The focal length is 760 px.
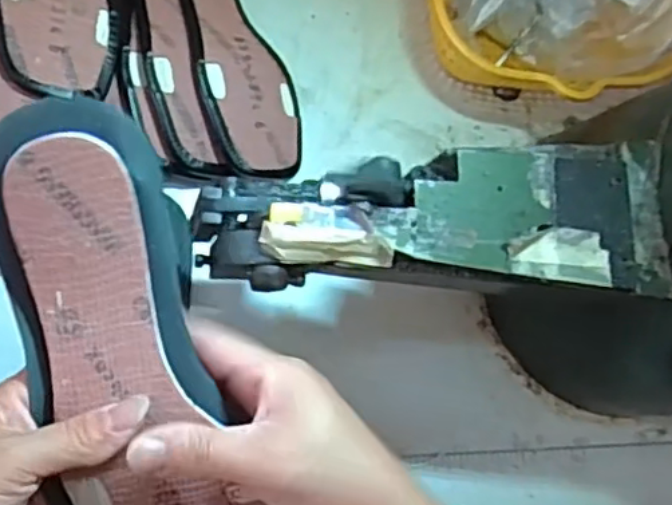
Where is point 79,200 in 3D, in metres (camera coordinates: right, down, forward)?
(-0.105, -0.021, 0.300)

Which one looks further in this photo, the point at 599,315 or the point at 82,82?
the point at 599,315

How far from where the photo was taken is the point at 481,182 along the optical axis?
0.416 metres

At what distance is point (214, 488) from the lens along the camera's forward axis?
1.122 ft

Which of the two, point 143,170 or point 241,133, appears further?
point 241,133

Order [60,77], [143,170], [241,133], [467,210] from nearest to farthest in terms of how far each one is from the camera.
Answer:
1. [143,170]
2. [467,210]
3. [60,77]
4. [241,133]

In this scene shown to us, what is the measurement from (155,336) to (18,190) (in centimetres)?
8.5

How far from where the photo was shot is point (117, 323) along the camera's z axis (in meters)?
0.319

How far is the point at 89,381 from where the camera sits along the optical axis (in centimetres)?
31.9

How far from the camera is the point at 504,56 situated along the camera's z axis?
0.639 metres

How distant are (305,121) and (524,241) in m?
0.234

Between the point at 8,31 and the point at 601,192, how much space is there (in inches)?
14.65

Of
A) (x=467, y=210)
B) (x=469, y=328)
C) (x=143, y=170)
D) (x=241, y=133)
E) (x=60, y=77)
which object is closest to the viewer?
(x=143, y=170)

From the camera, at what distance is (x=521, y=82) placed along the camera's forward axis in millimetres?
567

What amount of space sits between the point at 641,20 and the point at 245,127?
305mm

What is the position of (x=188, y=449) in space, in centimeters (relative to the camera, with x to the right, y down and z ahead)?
(-6.1, 8.1, 30.4)

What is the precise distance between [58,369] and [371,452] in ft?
0.457

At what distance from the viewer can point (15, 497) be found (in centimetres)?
28.7

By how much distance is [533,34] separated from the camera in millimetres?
630

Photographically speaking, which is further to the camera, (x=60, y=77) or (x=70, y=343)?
(x=60, y=77)

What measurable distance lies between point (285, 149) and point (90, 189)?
0.902 ft

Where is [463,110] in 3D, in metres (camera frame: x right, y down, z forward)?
(0.098, -0.111, 0.629)

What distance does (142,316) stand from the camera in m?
0.321
